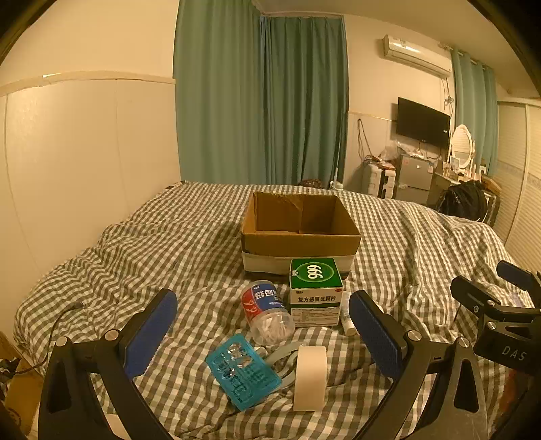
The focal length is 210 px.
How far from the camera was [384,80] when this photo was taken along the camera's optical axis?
60.27 inches

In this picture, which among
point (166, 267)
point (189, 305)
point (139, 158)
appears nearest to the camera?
point (189, 305)

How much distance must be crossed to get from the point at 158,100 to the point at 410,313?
99.3 centimetres

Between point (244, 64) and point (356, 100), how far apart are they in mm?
1249

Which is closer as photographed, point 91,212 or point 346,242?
point 346,242

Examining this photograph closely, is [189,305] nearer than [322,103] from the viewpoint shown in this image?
Yes

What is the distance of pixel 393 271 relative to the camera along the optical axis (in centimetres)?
39.1

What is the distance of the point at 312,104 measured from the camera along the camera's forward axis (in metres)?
1.97

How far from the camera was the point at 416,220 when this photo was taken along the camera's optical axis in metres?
0.54

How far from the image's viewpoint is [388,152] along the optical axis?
5.695 feet

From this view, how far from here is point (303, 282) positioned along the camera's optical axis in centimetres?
28.7

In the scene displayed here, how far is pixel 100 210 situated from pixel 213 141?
34.63 inches

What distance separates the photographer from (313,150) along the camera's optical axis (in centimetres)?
226.1

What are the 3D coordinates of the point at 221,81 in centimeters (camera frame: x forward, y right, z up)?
(109.3, -27.3, 99.1)

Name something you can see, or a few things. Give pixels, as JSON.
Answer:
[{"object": "cardboard box", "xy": [301, 234]}]

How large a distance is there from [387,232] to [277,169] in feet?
6.71

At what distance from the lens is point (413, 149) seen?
68.60 inches

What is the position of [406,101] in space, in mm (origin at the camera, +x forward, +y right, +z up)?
(1498, 1547, 1395)
